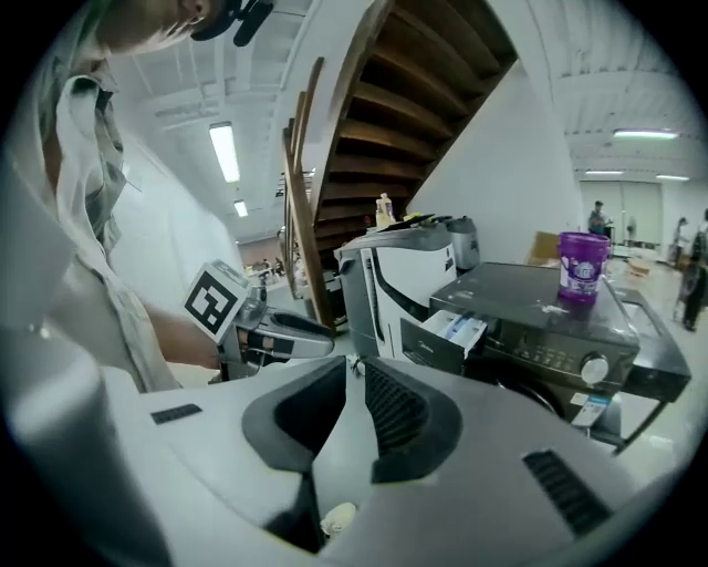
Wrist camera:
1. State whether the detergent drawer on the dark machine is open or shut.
The drawer is pulled open.
2. Length of the straight line joining the white appliance at column 386, row 277 and the drawer at column 455, row 328? Reply in plain English.
48.2 cm
3. Which sits further from the lens, pixel column 341, row 222 or the white appliance at column 386, row 277? Reply in plain English.
I'd go with pixel column 341, row 222.
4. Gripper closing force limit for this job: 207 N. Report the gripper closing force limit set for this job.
207 N
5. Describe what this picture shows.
A fisheye view over a gripper's dark jaws shows a person in a light shirt holding a device with a black-and-white marker, near a dark front-loading machine with a purple bucket on top, with a wooden staircase behind.
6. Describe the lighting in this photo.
Bright indoor light from ceiling fixtures
7. Need depth of the drawer at column 455, row 328 from the camera. Reply in plain English.
Somewhere near 44.4 cm.
